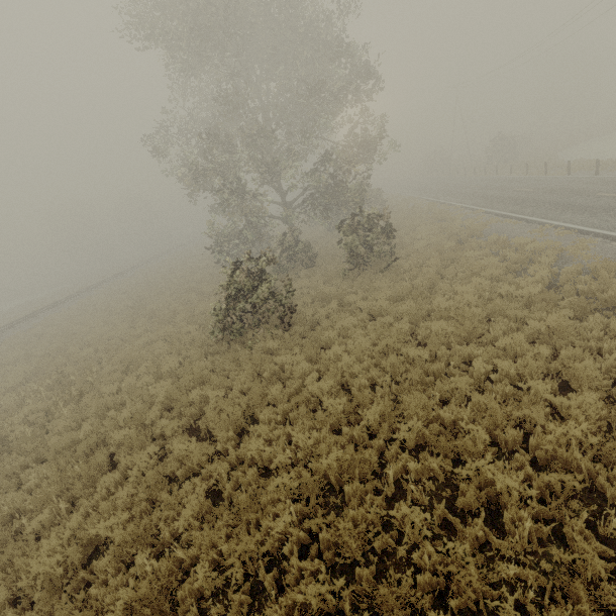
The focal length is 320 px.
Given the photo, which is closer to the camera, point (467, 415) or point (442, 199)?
point (467, 415)

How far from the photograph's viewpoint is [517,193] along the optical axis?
71.0 ft

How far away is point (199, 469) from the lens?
270 inches

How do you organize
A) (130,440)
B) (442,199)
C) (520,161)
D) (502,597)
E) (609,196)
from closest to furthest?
(502,597) < (130,440) < (609,196) < (442,199) < (520,161)

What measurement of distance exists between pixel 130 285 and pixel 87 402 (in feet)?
82.5

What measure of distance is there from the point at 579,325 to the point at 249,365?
27.9 ft

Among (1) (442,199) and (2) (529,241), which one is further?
(1) (442,199)

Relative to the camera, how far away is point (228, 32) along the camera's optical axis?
16.3 m

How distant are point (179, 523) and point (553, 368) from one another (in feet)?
25.6

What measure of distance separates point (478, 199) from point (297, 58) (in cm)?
1547

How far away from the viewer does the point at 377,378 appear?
7.98 metres

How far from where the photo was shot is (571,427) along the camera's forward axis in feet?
16.3

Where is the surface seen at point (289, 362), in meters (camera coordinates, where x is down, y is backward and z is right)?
(1.58, -9.47, -0.55)

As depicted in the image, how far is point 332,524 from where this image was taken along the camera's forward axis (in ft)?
16.3

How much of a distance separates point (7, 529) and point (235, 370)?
5.97 meters

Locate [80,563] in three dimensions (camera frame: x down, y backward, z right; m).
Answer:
(4.36, -5.52, -3.88)

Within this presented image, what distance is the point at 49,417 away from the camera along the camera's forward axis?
1063cm

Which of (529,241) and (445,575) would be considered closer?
(445,575)

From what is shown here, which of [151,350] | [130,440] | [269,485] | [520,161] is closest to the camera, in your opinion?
[269,485]

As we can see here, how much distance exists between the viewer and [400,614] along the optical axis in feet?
12.3

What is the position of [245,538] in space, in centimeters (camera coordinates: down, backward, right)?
(338, -475, -91)

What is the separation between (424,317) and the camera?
10.5 metres
